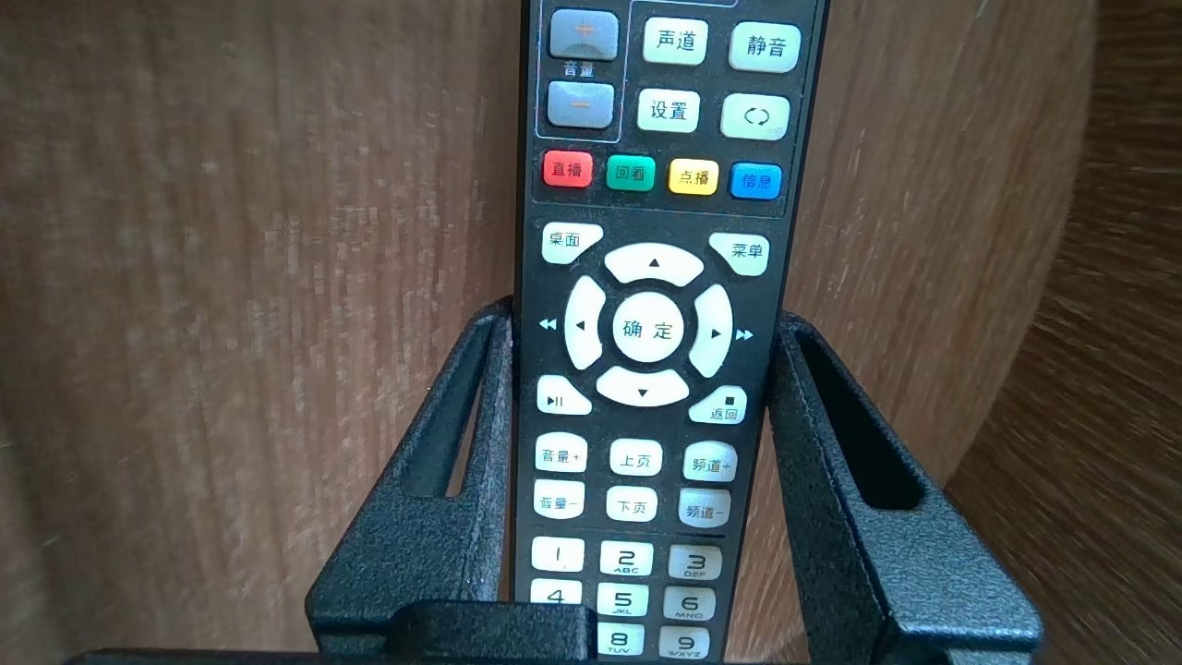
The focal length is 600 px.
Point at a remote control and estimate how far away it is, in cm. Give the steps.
Position in the image: (646, 278)
Opposite edges: (515, 323), (773, 331)
Apparent span = √((773 − 515)² + (331 − 323)²) = 258 px
Physical span ≈ 4.6 cm
Distance = focal length × physical span / apparent span = 600 × 4.6 / 258 = 10.7 cm
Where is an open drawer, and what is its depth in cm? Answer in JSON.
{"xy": [230, 323], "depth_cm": 14.0}
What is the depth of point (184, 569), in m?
0.165
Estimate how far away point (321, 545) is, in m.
0.165
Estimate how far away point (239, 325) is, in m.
0.140
